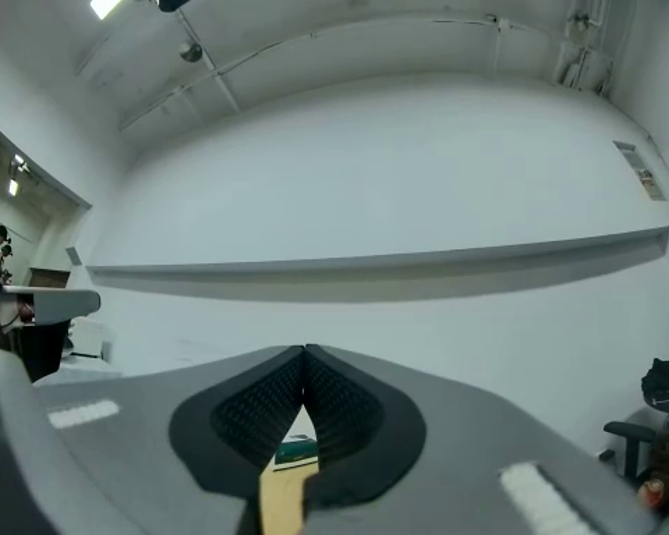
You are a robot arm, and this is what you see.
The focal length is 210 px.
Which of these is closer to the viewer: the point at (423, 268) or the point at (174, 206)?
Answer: The point at (423, 268) is the nearer one.
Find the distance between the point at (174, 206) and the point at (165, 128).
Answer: About 138.0 cm, straight-line.
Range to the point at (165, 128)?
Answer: About 155.1 cm.
